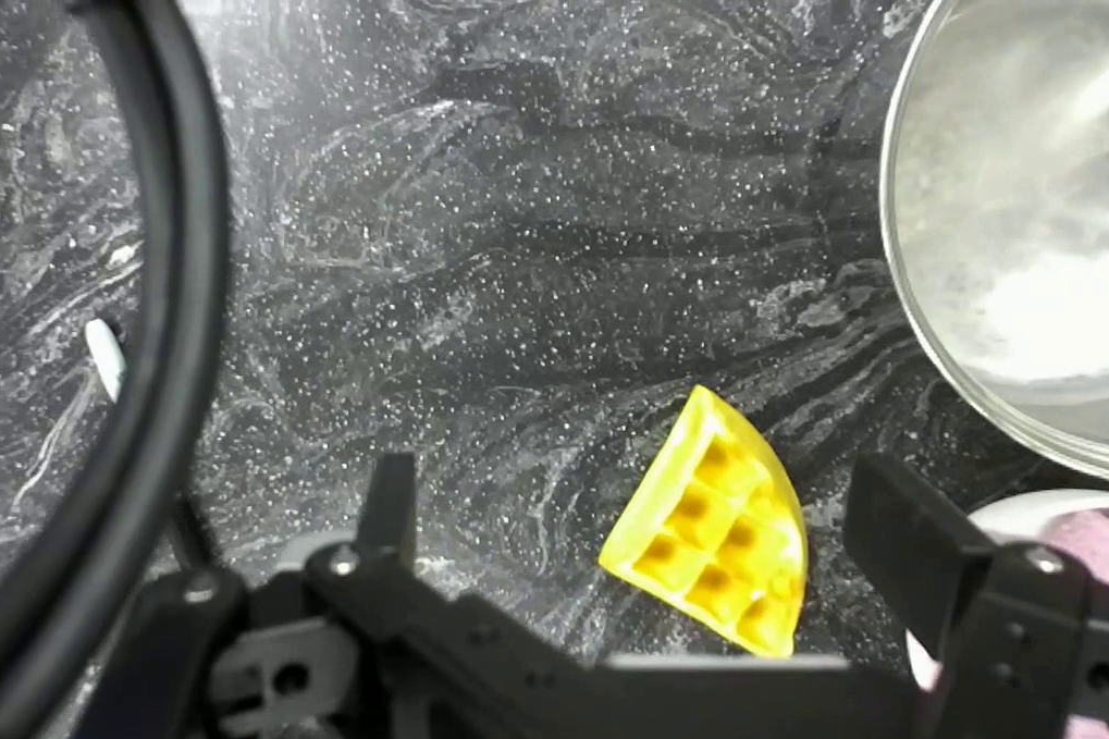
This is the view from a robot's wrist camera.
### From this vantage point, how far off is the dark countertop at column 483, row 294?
~13.1 in

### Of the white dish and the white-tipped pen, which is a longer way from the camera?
the white-tipped pen

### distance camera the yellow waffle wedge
~12.0 in

